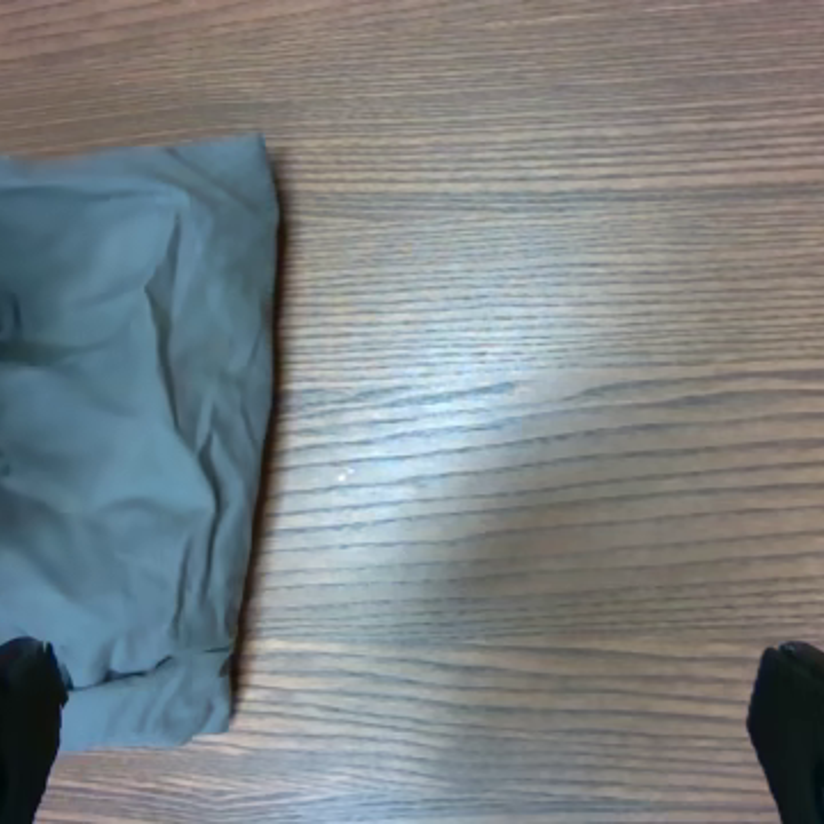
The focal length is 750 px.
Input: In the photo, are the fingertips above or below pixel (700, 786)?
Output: Above
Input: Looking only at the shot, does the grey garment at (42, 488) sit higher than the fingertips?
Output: Yes
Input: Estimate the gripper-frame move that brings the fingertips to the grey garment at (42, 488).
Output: 6.0 in to the left; 3.5 in down; 7.6 in forward
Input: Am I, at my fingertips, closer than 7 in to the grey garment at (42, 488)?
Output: No
